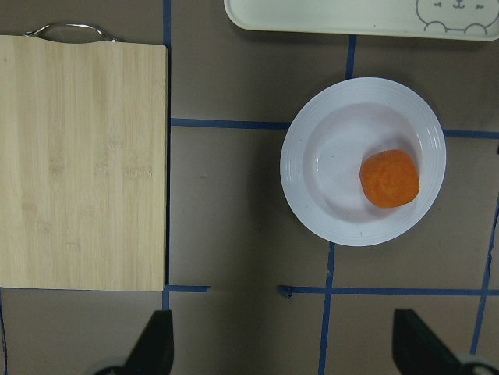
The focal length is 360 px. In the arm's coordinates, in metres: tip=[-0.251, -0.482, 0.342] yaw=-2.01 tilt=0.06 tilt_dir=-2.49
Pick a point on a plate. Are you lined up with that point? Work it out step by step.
Plate: at (361, 117)
Spot straight below the gripper: (247, 194)
Offset right in the image ≈ 0.152 m
Offset up in the image ≈ 0.102 m
Image right, in the arm's axes = (cos(yaw), sin(yaw)) = (cos(-2.01), sin(-2.01)) = (-0.425, -0.905)
Image up, in the arm's axes = (-sin(yaw), cos(yaw)) = (0.905, -0.425)
Move = offset right × image right + offset up × image up = 0.152 × (-0.425, -0.905) + 0.102 × (0.905, -0.425) = (0.028, -0.181) m
Target = tip + move = (-0.251, -0.482) + (0.028, -0.181) = (-0.223, -0.663) m
Distance to move = √(0.028² + (-0.181)²) = 0.183 m
Lined up (within 0.02 m)? 0.183 ≥ 0.02, so no
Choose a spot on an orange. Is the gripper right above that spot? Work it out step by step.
Orange: at (388, 173)
Spot straight below the gripper: (247, 194)
Offset right in the image ≈ 0.173 m
Offset up in the image ≈ 0.032 m
Image right, in the arm's axes = (cos(yaw), sin(yaw)) = (cos(-2.01), sin(-2.01)) = (-0.425, -0.905)
Image up, in the arm's axes = (-sin(yaw), cos(yaw)) = (0.905, -0.425)
Move = offset right × image right + offset up × image up = 0.173 × (-0.425, -0.905) + 0.032 × (0.905, -0.425) = (-0.045, -0.170) m
Target = tip + move = (-0.251, -0.482) + (-0.045, -0.170) = (-0.296, -0.652) m
Distance to move = √((-0.045)² + (-0.170)²) = 0.176 m
Lined up (within 0.02 m)? 0.176 ≥ 0.02, so no
